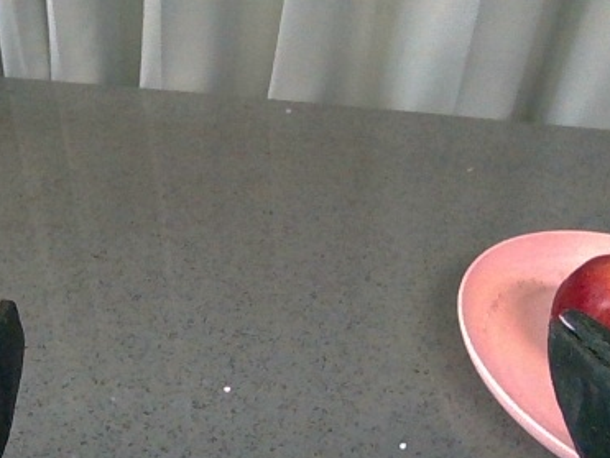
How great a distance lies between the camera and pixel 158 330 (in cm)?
42.7

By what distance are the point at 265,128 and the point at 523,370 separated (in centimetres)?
37.0

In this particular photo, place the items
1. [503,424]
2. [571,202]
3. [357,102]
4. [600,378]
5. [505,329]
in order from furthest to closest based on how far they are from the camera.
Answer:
[357,102], [571,202], [505,329], [503,424], [600,378]

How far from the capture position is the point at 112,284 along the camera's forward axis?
46.2 centimetres

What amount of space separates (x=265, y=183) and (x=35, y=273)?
8.63 inches

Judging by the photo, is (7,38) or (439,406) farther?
(7,38)

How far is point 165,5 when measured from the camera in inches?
26.07

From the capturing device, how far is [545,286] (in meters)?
0.493

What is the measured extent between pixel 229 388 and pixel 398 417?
0.099 metres

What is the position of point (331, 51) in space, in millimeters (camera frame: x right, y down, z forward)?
(28, -193, 714)

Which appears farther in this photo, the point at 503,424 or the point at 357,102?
the point at 357,102

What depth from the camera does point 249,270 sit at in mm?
487

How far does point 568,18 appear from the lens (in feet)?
2.273

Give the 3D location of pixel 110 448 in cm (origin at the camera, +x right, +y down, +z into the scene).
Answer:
(-10.5, 11.9, 35.1)

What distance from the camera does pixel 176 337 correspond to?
0.425 m

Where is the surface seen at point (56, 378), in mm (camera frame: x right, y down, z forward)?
(-150, 91, 387)

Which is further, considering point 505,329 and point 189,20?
point 189,20

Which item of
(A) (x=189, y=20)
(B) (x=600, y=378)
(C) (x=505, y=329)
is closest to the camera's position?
(B) (x=600, y=378)

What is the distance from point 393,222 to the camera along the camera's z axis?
554mm

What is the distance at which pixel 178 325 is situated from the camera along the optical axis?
1.421 ft

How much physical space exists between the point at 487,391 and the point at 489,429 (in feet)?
0.094
